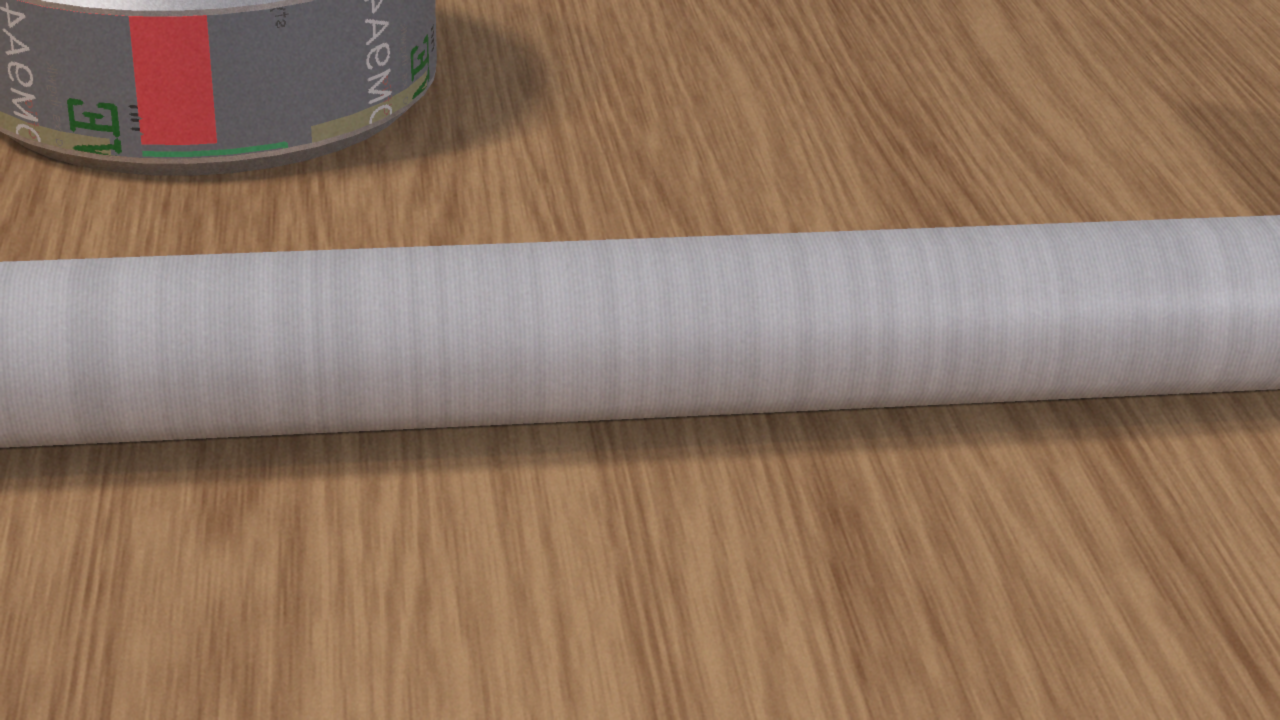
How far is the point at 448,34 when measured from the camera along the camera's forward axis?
436mm

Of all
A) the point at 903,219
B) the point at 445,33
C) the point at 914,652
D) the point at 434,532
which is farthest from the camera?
the point at 445,33

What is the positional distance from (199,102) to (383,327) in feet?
0.32

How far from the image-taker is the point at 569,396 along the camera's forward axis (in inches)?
11.54

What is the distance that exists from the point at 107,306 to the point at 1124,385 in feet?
0.45

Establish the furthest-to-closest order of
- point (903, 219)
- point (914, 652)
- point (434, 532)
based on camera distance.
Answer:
point (903, 219)
point (434, 532)
point (914, 652)

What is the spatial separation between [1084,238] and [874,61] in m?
0.13

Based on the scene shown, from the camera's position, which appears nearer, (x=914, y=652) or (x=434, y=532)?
(x=914, y=652)

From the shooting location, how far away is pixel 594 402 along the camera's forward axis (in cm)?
29.4

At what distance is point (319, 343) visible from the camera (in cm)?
28.5

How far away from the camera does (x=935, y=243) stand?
0.30 m

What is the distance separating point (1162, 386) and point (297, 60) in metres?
0.15

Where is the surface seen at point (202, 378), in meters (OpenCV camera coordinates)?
(-0.056, 0.002, 0.285)

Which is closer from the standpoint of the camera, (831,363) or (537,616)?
(537,616)

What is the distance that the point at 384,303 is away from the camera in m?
0.29

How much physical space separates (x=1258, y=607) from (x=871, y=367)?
0.194 ft

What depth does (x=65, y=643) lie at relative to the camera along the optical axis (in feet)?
0.85

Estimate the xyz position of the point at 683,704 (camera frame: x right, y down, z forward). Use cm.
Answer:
(0.5, 3.9, 25.1)

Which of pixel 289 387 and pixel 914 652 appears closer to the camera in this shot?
pixel 914 652

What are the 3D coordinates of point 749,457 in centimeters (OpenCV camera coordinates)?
(1.5, 1.3, 29.9)

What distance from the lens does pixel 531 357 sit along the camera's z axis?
0.29 metres

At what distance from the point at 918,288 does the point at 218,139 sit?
0.438ft

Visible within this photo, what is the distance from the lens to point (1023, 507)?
0.29 metres
